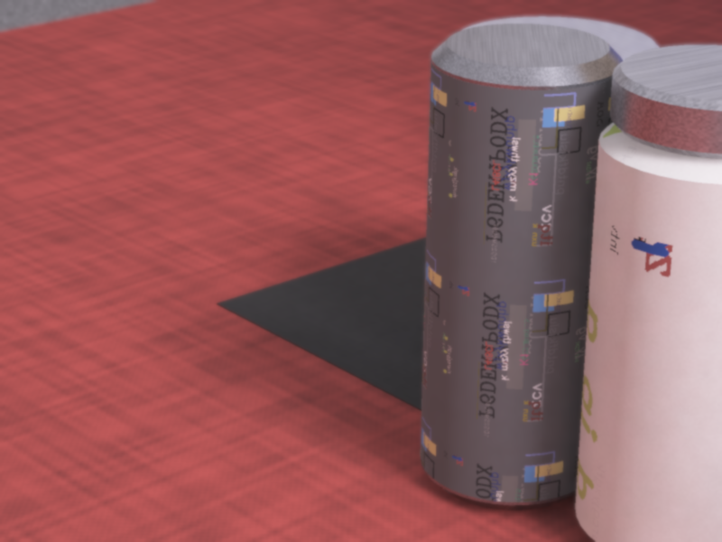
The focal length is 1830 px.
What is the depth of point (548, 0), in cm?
109.4
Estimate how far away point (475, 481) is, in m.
0.53
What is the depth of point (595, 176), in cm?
49.8
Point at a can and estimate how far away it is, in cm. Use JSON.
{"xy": [510, 258], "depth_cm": 50.0}
